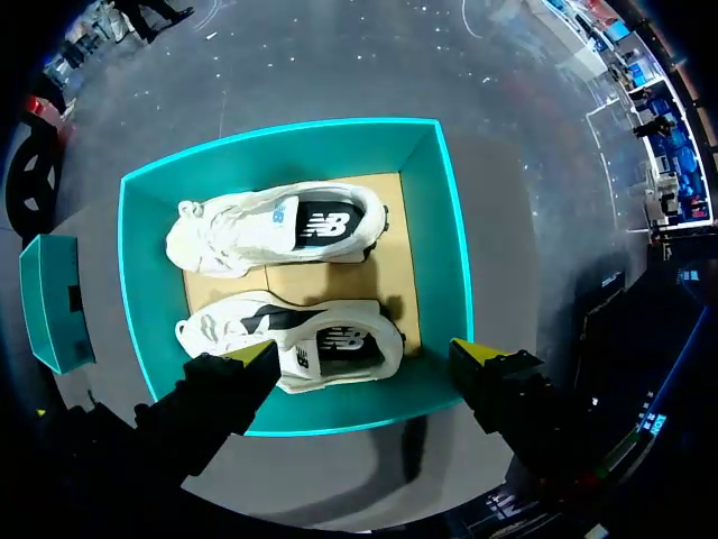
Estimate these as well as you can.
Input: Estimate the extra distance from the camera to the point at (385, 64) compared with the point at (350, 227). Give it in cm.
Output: About 7.3 cm further away.
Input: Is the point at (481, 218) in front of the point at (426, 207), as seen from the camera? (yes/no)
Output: no
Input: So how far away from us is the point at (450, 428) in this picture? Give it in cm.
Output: Close to 36.0 cm.
